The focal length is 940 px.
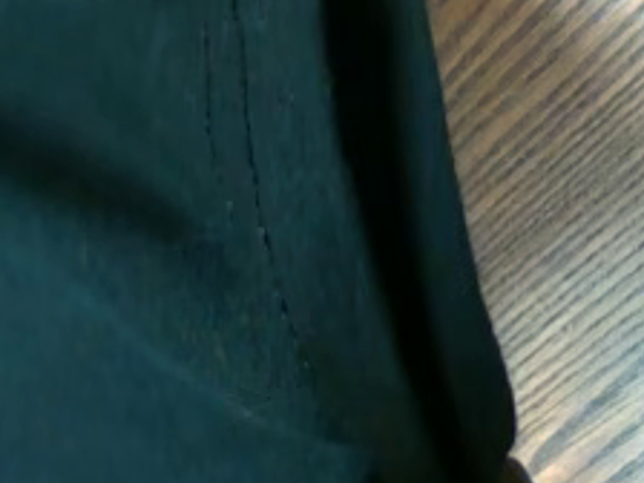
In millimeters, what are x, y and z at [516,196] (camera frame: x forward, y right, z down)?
(196, 42, -10)

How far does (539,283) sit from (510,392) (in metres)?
0.03

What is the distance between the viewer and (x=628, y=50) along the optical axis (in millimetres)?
176

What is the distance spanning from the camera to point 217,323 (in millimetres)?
217

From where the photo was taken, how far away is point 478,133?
194mm

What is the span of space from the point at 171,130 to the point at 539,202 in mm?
80

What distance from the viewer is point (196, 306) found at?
0.714 feet

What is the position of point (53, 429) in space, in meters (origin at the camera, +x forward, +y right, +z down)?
(0.241, -0.064, 0.045)

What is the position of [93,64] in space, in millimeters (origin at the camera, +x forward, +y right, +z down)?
(201, -47, -38)

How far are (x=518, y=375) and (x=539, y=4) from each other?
8.4 centimetres

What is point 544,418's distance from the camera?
213 mm

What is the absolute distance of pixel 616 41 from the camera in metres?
0.18

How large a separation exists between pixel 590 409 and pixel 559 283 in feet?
0.10

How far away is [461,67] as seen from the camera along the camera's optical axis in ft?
0.62

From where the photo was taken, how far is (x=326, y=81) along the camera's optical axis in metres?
0.19

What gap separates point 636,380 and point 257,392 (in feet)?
0.28

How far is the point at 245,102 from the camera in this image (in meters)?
0.20
